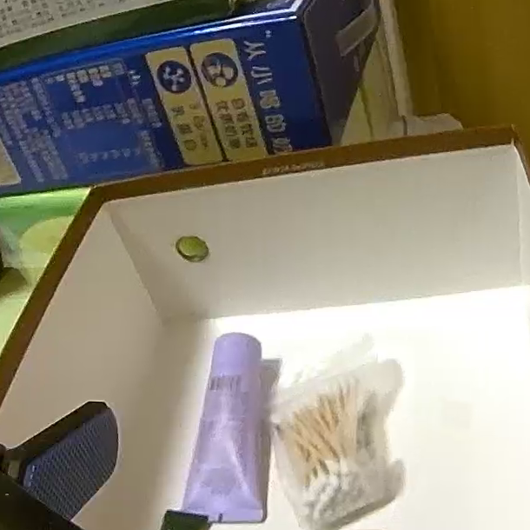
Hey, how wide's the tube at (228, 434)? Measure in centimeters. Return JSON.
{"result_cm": 3.7}
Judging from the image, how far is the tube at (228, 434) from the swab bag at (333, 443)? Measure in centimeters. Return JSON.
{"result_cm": 5.9}
